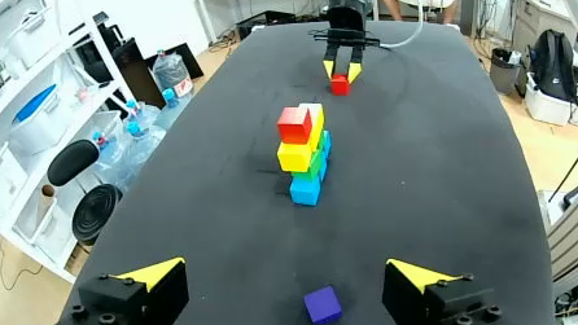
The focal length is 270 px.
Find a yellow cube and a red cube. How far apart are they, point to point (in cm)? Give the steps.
Yellow cube: pixel (294, 157), depth ≈ 30.3 cm
Red cube: pixel (294, 124), depth ≈ 29.1 cm
Gap in the image plane ≈ 3.5 cm
Depth gap = 30.3 − 29.1 = 1.2 cm
Straight-line distance = √(gap in the image plane² + depth gap²) = √(3.5² + 1.2²) = 3.7 cm
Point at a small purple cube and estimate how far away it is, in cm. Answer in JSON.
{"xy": [320, 303], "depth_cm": 24.0}
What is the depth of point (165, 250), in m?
0.348
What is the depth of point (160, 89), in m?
1.950
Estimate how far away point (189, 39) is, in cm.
263.7
